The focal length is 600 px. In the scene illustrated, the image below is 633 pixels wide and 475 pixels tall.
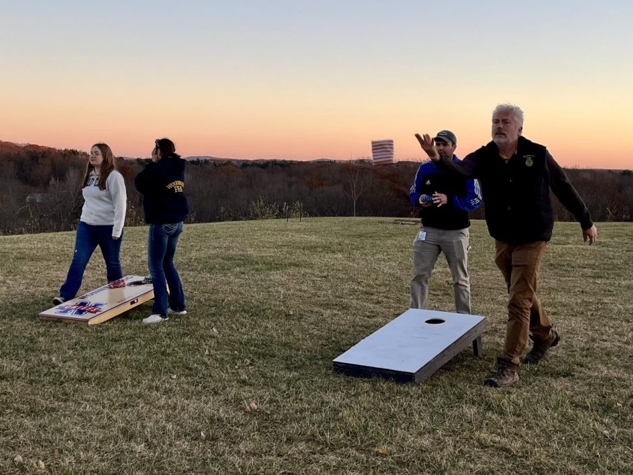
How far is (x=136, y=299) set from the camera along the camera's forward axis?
6.79 meters

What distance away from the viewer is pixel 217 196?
57.7m

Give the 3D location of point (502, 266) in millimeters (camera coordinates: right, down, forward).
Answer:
(1494, 233, 4920)

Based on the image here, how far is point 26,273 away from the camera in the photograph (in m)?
9.58

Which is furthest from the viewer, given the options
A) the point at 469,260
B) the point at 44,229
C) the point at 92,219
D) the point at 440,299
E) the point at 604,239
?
the point at 44,229

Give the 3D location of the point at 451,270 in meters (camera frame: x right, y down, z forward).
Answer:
(1.33, 0.33, 6.00)

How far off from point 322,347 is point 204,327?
4.53 ft

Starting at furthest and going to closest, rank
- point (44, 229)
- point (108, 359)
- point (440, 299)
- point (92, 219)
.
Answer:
1. point (44, 229)
2. point (440, 299)
3. point (92, 219)
4. point (108, 359)

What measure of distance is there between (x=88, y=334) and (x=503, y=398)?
12.8 ft

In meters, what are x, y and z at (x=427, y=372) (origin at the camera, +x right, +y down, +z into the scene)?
(0.84, 1.02, 4.60)

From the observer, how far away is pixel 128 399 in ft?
13.9

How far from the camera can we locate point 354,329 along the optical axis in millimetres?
6593

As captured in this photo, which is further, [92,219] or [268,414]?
[92,219]

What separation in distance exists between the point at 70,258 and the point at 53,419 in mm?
8091

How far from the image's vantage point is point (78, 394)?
4.30m

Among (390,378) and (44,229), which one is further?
(44,229)

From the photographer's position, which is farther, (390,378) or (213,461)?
(390,378)

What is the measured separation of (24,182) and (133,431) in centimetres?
6109

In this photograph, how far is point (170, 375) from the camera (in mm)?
4781

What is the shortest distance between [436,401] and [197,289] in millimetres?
5165

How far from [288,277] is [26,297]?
3.92m

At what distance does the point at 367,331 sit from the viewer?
6520 millimetres

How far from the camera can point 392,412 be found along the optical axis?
4.01 m
